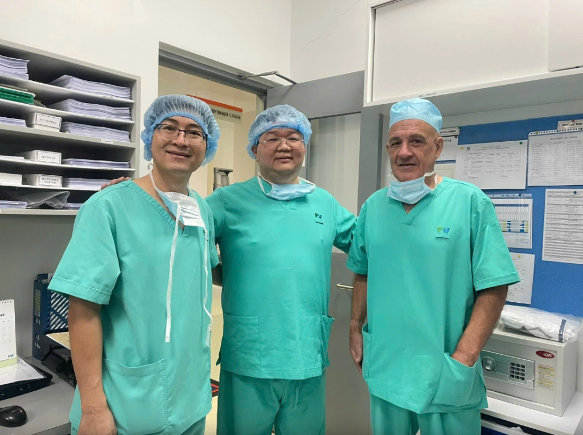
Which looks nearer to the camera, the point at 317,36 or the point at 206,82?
the point at 317,36

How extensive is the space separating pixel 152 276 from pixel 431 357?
2.89ft

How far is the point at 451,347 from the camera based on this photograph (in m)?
1.27

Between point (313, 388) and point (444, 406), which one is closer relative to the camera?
point (444, 406)

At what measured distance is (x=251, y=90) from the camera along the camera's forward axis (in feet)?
8.70

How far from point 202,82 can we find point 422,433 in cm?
366

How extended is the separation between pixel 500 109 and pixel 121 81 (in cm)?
163

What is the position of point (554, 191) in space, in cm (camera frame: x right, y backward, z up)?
(110, -166, 11)

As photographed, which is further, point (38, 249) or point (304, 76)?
point (304, 76)

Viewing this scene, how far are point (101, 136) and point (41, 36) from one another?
1.73 ft

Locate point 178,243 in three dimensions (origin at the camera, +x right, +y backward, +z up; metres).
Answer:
(-0.33, -1.17, -0.08)

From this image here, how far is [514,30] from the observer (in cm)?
136

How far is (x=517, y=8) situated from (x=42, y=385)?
6.77ft

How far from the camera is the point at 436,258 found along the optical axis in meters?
1.28

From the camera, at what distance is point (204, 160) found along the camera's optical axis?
1.38 m

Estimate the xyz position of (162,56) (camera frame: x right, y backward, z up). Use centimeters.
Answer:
(-67, -208, 84)

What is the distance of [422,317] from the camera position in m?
1.28

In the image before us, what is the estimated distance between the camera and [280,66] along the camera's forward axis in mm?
2688

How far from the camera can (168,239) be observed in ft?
3.77

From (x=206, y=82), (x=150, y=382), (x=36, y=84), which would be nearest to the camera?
(x=150, y=382)

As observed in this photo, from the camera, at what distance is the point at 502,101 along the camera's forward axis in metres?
1.62

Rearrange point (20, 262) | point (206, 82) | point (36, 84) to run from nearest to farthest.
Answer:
point (36, 84) < point (20, 262) < point (206, 82)

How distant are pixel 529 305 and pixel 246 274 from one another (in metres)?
1.22
